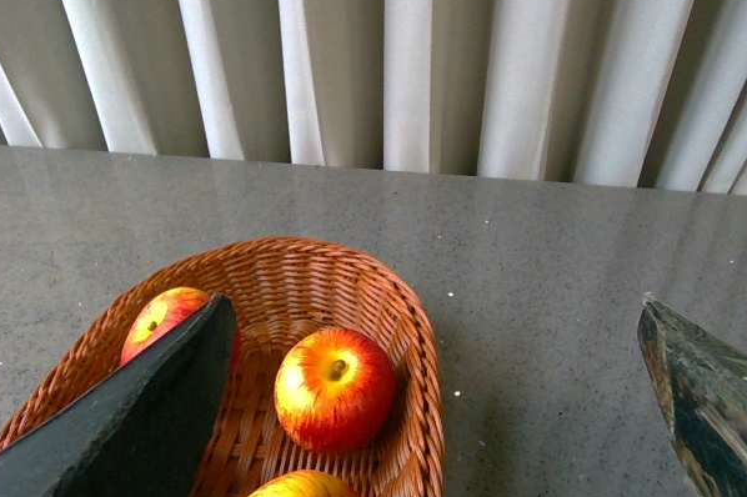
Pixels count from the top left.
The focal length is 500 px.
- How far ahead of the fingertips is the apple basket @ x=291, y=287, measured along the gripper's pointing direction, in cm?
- Still 25.1 cm.
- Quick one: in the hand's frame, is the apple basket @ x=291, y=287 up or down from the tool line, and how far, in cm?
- Go 19.9 cm down.
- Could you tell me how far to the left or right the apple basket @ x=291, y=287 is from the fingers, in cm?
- For the apple basket @ x=291, y=287: 8.8 cm left.
